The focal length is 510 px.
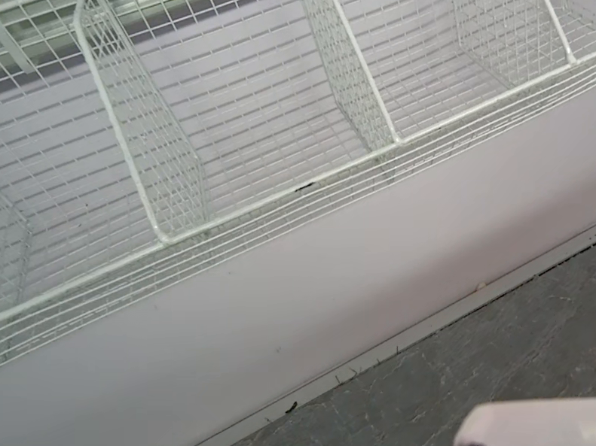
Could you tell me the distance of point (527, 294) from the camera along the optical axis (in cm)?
50.4

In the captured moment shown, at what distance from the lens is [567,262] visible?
50.7cm

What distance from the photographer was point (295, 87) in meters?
0.399

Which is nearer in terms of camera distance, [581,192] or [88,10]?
[88,10]

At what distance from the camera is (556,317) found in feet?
1.541

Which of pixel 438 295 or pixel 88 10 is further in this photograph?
pixel 438 295

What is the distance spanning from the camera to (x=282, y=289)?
0.496m

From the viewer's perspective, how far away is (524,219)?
0.513m

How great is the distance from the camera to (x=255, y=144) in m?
0.418

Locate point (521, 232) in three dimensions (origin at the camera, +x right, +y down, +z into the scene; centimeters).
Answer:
(24.7, 1.0, 52.0)

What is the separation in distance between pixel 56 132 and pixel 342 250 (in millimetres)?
233

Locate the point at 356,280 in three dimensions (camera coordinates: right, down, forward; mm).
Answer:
(61, 53, 509)

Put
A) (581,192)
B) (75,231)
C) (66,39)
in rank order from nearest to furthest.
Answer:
1. (66,39)
2. (75,231)
3. (581,192)

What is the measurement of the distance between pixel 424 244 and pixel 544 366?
15.9 centimetres

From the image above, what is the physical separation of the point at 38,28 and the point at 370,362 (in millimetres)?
379

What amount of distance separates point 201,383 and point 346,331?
14.0 centimetres

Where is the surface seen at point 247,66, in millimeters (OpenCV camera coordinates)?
(-32, -107, 386)

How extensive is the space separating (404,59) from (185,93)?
165 mm

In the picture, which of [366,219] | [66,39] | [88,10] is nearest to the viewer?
[88,10]

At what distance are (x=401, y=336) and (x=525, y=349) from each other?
132mm

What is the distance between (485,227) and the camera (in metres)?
0.507

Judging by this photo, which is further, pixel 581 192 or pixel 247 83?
pixel 581 192

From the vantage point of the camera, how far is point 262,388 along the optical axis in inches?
21.70
